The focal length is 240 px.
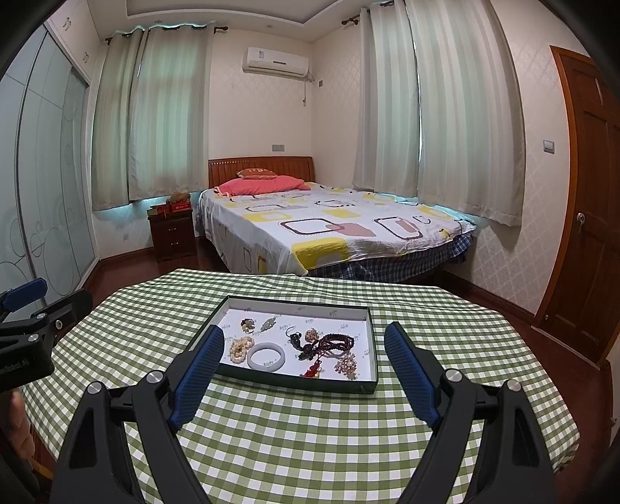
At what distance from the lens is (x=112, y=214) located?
193.2cm

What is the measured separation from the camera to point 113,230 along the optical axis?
1.994 metres

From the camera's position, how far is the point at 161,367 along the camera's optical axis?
360mm

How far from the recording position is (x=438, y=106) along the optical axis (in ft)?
4.178

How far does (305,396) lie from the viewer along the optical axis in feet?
1.087

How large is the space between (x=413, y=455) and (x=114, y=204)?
2.792 meters

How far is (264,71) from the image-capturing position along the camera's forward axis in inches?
85.05

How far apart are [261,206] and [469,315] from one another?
51.55 inches

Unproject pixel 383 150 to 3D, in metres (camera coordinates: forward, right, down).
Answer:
(1.845, 0.719, -1.025)

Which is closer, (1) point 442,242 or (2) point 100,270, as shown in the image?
(1) point 442,242

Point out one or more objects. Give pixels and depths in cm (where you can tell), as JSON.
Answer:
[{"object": "pale jade bangle", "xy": [266, 358]}, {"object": "round table", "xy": [426, 446]}, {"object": "red tassel", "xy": [313, 369], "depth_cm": 36.9}, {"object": "wooden door", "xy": [589, 217]}, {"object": "shallow dark-green tray", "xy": [295, 382], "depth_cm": 33.5}]

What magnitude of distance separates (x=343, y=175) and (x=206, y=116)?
65.82 inches

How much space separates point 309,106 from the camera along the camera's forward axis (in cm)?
267.9

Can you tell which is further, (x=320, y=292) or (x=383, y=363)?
(x=320, y=292)

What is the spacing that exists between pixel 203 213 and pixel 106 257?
1.361 meters

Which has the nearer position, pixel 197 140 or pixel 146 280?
pixel 146 280

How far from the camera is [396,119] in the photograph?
1.633m

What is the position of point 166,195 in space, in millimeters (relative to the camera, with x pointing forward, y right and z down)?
(2162, -1452, -750)
